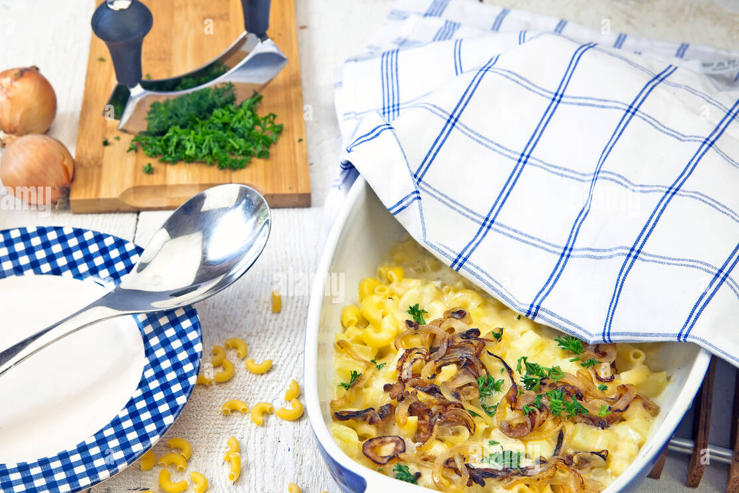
Question: depth from camera for the baked macaroni in dish at (483, 392)
Use centimetres.
Answer: 70

Question: What distance is there between the baked macaroni in dish at (483, 392) and the chopped parsley garnish at (208, 128)? Use centimetres.
Answer: 36

Question: Along whichever side is longest, how long is the chopped parsley garnish at (208, 128)? Use centimetres.
Answer: 12

